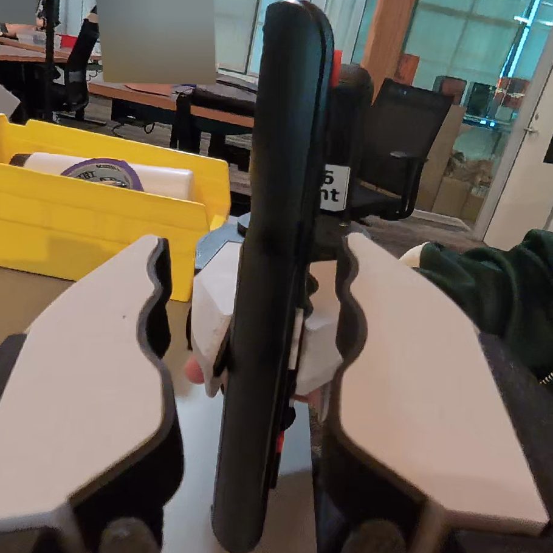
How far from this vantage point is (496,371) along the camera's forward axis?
8.4cm

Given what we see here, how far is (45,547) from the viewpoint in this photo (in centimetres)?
6.0

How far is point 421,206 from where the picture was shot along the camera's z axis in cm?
454.8

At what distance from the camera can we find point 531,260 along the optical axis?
1.381 feet

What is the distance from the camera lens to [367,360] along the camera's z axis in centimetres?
8.6

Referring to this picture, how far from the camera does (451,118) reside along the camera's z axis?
4319 mm

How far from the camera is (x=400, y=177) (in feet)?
8.346

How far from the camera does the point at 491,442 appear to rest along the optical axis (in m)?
0.072

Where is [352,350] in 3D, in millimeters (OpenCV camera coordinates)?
(16, 15, 103)

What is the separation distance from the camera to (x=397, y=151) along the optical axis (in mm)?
2590
